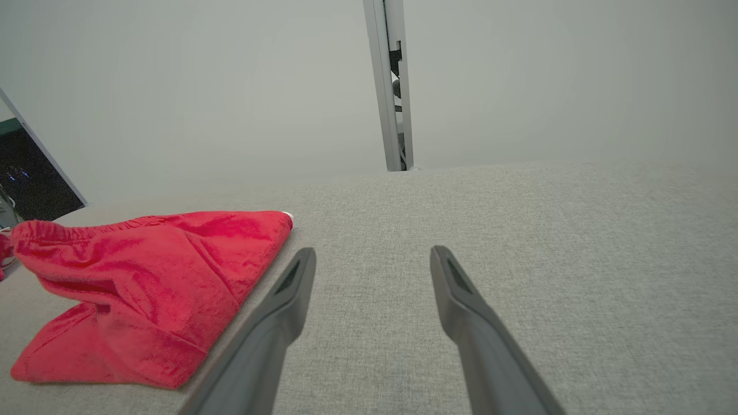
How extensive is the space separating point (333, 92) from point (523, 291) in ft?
1.665

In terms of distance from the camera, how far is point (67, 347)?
0.588 feet

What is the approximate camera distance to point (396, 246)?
24.8cm

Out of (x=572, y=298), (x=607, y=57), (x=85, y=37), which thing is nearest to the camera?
(x=572, y=298)

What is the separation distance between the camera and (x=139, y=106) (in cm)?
63.3

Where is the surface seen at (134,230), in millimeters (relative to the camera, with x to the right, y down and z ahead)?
(-171, 18, 206)

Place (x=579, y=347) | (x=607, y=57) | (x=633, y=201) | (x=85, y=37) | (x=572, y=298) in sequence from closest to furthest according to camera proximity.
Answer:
(x=579, y=347), (x=572, y=298), (x=633, y=201), (x=607, y=57), (x=85, y=37)

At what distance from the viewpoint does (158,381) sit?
0.530 feet

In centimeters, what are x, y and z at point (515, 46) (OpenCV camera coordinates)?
(25.7, -27.5, 48.6)

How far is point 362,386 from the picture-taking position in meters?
0.157

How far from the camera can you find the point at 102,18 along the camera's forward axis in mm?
535

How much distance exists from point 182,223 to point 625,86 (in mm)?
704

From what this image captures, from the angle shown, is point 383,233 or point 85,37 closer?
point 383,233

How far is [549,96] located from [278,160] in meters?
0.576

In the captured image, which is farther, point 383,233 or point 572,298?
point 383,233

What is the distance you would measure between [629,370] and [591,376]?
0.068 feet

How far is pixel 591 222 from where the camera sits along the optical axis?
0.243m

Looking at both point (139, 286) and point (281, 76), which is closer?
point (139, 286)

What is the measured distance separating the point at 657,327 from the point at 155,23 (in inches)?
31.95

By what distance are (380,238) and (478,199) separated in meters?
0.114

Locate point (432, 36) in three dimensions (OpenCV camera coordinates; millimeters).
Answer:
(115, -297, 498)

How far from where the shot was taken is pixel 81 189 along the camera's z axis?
80.2 centimetres

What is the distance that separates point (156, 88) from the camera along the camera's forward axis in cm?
60.6
